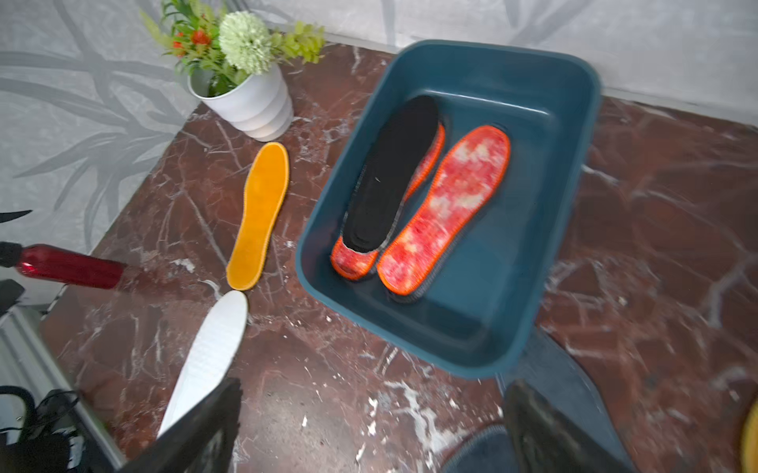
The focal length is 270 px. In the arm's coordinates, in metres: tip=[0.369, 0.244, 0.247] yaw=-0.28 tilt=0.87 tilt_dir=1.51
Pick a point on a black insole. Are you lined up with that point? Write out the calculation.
Black insole: at (401, 145)
Spot straight below the gripper: (422, 363)
Error right in the picture ≈ -0.009 m
Error up in the picture ≈ 0.260 m
Picture right, in the arm's axes = (cos(yaw), sin(yaw)) = (cos(-0.28), sin(-0.28)) = (0.961, -0.276)
Picture up, in the arm's axes = (-sin(yaw), cos(yaw)) = (0.276, 0.961)
Move = error right × picture right + error up × picture up = -0.009 × (0.961, -0.276) + 0.260 × (0.276, 0.961) = (0.063, 0.252) m
New position = tip + move = (0.369, 0.244) + (0.063, 0.252) = (0.432, 0.496) m
Distance to move = √(0.063² + 0.252²) = 0.260 m
Lined up (within 0.02 m)? 0.260 ≥ 0.02, so no
